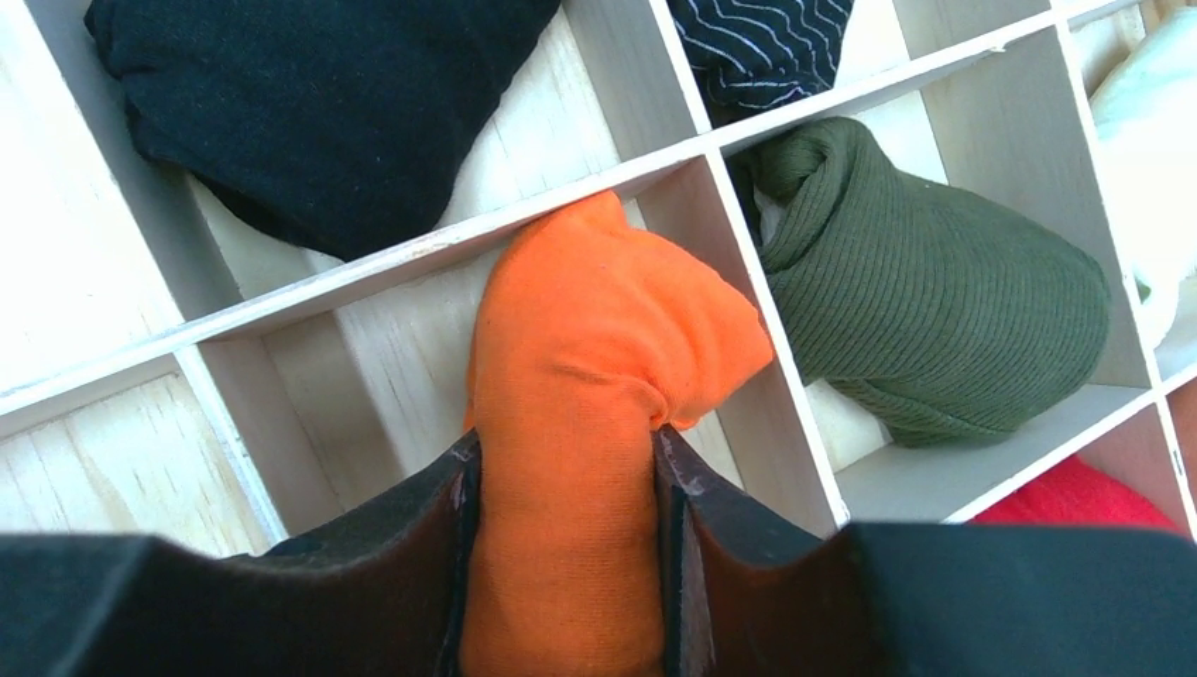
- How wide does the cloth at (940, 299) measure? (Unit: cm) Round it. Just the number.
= 6
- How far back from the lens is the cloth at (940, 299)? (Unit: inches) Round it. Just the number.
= 5
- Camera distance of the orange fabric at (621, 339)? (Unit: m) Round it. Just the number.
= 0.11
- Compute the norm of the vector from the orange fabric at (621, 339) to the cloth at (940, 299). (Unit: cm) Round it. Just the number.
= 8
